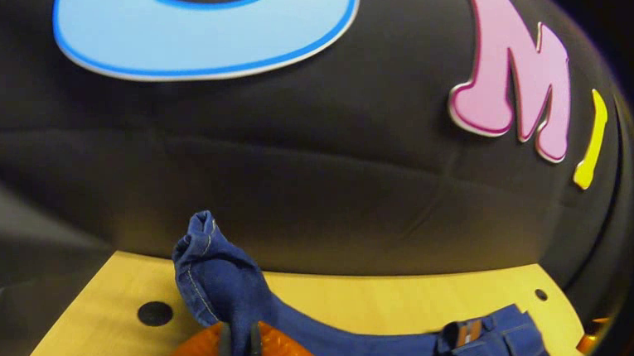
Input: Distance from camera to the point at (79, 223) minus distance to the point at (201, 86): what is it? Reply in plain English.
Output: Relative to the point at (201, 86), the point at (79, 223) is further back by 80 mm.
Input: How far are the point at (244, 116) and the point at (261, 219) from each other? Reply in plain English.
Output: As the crow flies, the point at (244, 116) to the point at (261, 219) is 162 mm.
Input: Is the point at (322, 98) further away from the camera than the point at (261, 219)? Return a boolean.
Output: False
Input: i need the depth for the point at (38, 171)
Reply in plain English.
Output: Relative to the camera, the point at (38, 171) sits at a depth of 209 mm.
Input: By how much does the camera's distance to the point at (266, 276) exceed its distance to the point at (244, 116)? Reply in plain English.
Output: How much farther the point at (266, 276) is than the point at (244, 116) from the camera: 194 mm.
